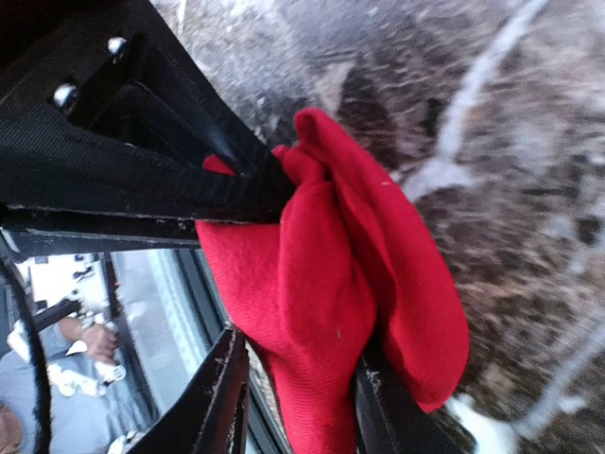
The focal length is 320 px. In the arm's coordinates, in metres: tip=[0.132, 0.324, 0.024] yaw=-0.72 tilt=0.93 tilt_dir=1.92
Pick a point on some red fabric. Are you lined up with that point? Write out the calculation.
Red fabric: pixel (350, 264)
Spot straight below the gripper: (297, 343)
Error right in the picture ≈ 0.011 m
Error up in the picture ≈ 0.023 m
Picture right, in the arm's axes = (cos(yaw), sin(yaw)) = (cos(-0.72), sin(-0.72)) = (0.752, -0.659)
Picture up, in the arm's axes = (-sin(yaw), cos(yaw)) = (0.659, 0.752)
Move = error right × picture right + error up × picture up = 0.011 × (0.752, -0.659) + 0.023 × (0.659, 0.752) = (0.023, 0.010) m
Target = tip + move = (0.132, 0.324) + (0.023, 0.010) = (0.155, 0.334) m
Distance to move = √(0.023² + 0.010²) = 0.025 m
Lined up (within 0.02 m)? 0.025 ≥ 0.02, so no
